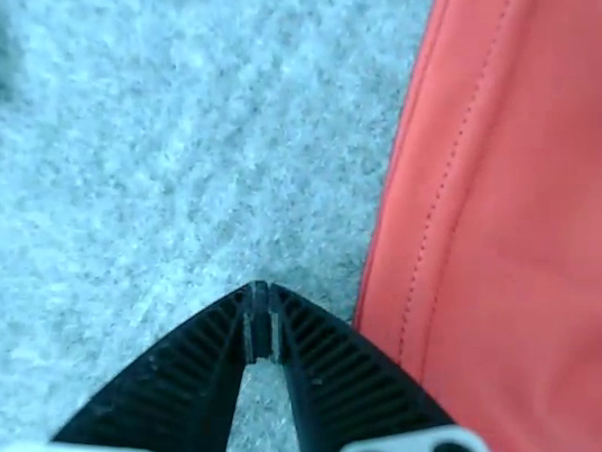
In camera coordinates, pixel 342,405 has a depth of 9 centimeters.
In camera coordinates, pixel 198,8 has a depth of 11 centimeters.
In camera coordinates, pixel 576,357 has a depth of 12 centimeters.
